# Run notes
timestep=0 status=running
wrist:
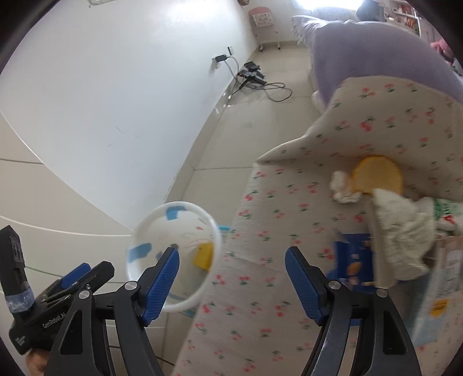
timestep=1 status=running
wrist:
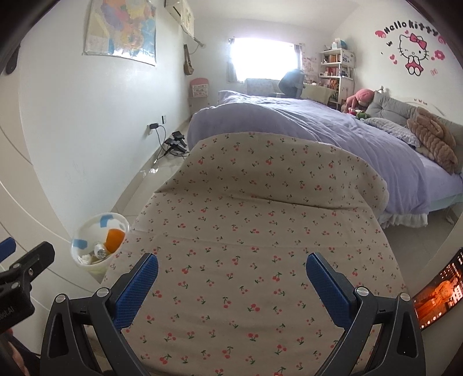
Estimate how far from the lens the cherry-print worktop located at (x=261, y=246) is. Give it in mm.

318

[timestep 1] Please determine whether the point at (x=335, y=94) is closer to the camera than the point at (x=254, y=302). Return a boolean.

False

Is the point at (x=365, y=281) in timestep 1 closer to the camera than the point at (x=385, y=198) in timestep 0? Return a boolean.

False

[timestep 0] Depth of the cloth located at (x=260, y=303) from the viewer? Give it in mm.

171

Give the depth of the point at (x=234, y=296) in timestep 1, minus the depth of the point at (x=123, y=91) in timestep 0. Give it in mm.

-171

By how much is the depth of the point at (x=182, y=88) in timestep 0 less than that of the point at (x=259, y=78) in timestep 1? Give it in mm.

1563

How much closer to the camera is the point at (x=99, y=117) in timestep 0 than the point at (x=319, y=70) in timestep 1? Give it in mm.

2021

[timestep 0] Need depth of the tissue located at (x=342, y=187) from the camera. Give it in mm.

187

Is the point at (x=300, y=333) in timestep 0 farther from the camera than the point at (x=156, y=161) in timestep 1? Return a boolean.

False

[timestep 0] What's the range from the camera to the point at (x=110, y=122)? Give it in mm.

400

